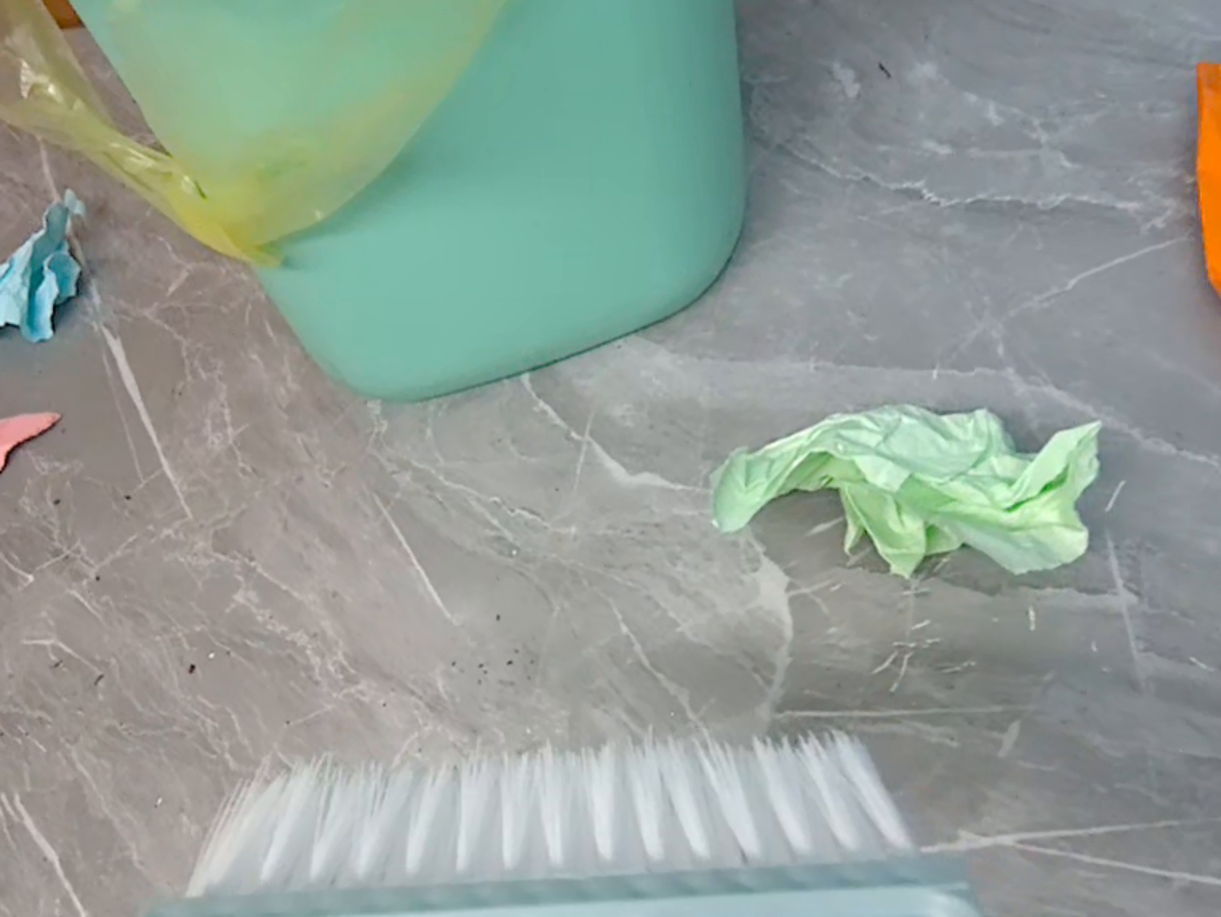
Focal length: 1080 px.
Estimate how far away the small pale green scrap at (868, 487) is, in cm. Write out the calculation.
Actual size ≈ 9.8 cm
Edge pixels: (714, 477), (1079, 502)
Size in pixels = √((1079 - 714)² + (502 - 477)²) = 366 px
Distance = focal length × actual size / size in pixels = 1080 × 9.8 / 366 = 28.9 cm
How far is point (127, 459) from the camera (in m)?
0.453
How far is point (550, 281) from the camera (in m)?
0.375
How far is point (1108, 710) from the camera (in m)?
0.296
